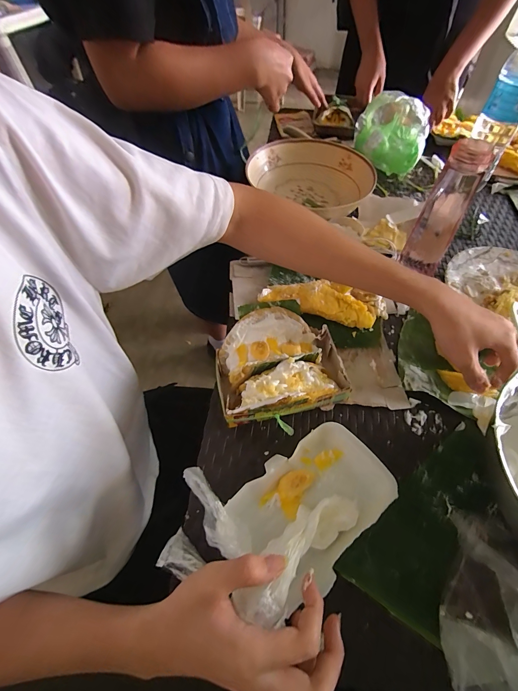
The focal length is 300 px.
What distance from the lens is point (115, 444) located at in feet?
1.20

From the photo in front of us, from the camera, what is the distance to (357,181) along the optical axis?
2.121ft

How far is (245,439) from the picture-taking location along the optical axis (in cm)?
36.6

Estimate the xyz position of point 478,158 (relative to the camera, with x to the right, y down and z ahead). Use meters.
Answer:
(0.268, -0.222, 0.362)

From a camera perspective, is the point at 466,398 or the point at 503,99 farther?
the point at 503,99

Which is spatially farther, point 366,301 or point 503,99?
point 503,99

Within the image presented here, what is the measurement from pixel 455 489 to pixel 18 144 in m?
0.49

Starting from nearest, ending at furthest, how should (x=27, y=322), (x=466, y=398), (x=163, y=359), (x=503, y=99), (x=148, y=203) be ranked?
1. (x=27, y=322)
2. (x=148, y=203)
3. (x=466, y=398)
4. (x=503, y=99)
5. (x=163, y=359)

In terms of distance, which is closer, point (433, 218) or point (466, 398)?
point (466, 398)

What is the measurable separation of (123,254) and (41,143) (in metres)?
0.09

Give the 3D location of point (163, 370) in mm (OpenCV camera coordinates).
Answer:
(-381, 118, 1264)

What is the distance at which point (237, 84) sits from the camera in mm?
508

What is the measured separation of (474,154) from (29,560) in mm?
645

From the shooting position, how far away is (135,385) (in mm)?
450

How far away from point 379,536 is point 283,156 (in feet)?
2.39

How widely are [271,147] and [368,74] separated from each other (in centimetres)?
47.0

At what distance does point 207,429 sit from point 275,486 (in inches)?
4.29

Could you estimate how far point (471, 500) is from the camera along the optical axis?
30.7 cm

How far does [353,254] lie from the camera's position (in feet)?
1.11

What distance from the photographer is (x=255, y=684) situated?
0.631 feet

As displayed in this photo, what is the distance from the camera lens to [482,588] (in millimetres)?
237

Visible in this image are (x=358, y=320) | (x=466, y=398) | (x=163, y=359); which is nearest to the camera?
(x=466, y=398)

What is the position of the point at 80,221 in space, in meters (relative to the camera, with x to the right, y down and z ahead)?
(-0.145, -0.099, 0.269)
